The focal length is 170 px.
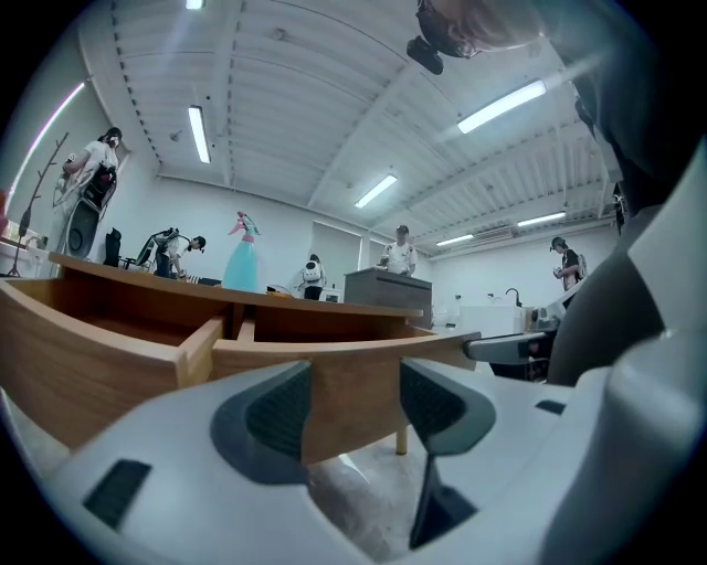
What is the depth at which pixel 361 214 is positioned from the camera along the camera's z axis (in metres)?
4.190

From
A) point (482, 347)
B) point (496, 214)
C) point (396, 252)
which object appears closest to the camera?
point (482, 347)

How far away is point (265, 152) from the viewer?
7.322 ft

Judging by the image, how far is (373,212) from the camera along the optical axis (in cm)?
402.9

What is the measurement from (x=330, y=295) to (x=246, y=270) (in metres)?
3.174

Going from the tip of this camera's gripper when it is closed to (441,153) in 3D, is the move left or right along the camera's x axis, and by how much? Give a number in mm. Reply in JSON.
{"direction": "right", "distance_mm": 1349}

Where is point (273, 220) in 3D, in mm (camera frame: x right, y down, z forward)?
(-1818, -1411, 3411)

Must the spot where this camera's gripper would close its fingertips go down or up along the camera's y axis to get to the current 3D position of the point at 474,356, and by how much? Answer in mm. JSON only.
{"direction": "down", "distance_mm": 39}

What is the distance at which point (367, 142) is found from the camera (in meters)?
2.066

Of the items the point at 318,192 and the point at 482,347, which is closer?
the point at 482,347

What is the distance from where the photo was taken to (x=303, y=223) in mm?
3801

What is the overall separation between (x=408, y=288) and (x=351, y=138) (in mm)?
2141

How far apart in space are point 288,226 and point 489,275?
18.862 feet

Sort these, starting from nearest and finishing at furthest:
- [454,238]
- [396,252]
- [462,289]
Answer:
[396,252], [454,238], [462,289]

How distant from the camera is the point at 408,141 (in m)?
1.950

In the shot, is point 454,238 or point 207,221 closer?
point 207,221

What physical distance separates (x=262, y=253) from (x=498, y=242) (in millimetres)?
6114

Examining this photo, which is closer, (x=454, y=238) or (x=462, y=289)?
(x=454, y=238)

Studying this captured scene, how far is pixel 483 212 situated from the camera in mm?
3248

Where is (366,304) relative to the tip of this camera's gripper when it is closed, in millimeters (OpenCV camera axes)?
(82, 109, 1137)

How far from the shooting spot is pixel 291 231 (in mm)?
3625

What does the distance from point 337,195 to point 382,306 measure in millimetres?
3155

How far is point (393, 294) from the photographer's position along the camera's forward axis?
1.295m

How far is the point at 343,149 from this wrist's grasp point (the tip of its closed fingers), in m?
2.813

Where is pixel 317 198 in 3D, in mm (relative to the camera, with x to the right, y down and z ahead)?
(-849, -1968, 3577)

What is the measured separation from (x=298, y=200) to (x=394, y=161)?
228.9 centimetres

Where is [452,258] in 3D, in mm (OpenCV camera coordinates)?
(3424, -835, 5302)
